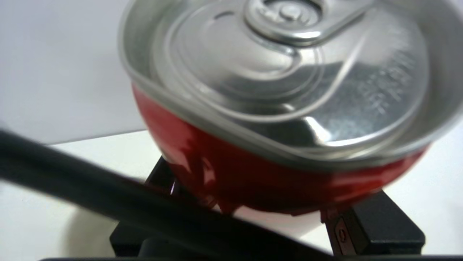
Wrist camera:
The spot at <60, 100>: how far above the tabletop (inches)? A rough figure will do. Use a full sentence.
Relative to the tabletop, the height of the spot at <60, 100> is 4 inches.

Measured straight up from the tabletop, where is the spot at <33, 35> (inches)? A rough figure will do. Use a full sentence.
Relative to the tabletop, the height of the spot at <33, 35> is 8 inches.

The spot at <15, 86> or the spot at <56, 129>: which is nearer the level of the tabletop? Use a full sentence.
Of the spot at <15, 86> and the spot at <56, 129>, the spot at <56, 129> is lower.

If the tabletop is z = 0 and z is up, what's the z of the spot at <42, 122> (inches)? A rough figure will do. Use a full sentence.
Measured up from the tabletop, the spot at <42, 122> is at 2 inches.

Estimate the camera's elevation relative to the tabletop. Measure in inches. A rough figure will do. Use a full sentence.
The lens's height over the tabletop is 12 inches.

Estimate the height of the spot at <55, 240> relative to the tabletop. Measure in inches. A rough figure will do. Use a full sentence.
Relative to the tabletop, the height of the spot at <55, 240> is 0 inches.

